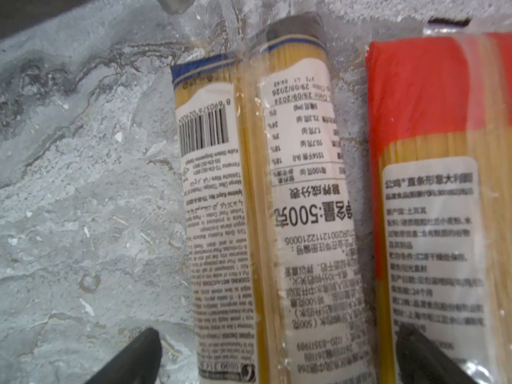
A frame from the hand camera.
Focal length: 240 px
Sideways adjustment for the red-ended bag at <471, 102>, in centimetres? 8.0 centimetres right
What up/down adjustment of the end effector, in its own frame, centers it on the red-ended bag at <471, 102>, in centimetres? 7.8 centimetres up
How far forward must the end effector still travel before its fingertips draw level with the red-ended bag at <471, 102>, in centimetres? ~4.0 centimetres
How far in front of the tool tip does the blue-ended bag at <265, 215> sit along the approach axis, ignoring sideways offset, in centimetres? ~3.1 centimetres
